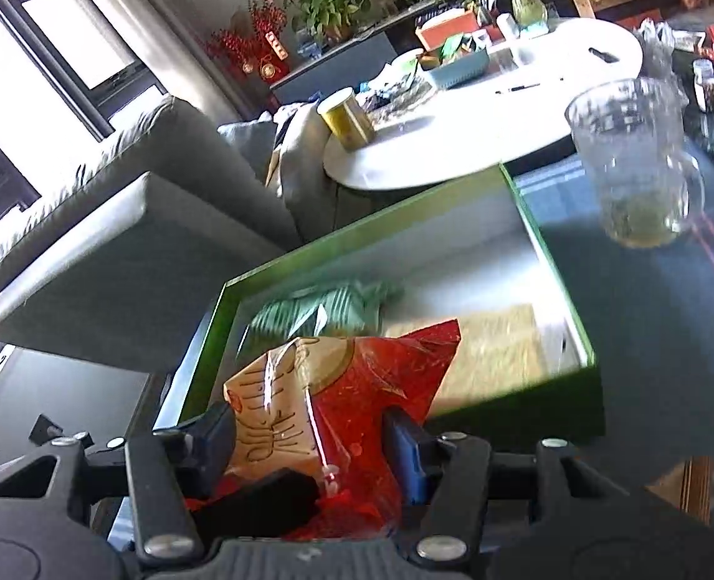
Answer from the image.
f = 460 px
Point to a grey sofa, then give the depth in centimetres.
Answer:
127,212, 53 cm
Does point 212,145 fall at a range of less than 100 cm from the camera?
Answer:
yep
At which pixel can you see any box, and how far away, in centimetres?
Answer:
538,393, 19 cm
